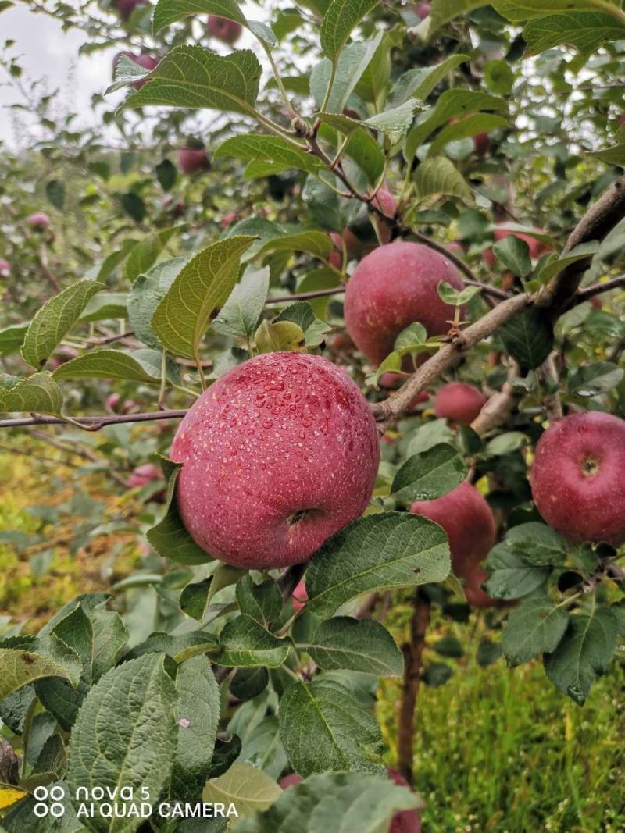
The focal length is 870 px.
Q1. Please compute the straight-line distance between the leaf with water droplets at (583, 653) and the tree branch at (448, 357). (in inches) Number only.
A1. 6.9

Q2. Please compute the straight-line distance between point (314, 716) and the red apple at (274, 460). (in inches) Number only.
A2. 4.1

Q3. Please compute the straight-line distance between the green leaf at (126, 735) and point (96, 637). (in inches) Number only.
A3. 2.9

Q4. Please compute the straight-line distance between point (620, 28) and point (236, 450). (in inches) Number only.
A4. 9.7

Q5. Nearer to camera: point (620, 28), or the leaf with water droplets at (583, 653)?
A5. point (620, 28)

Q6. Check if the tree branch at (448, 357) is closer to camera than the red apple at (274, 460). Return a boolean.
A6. false

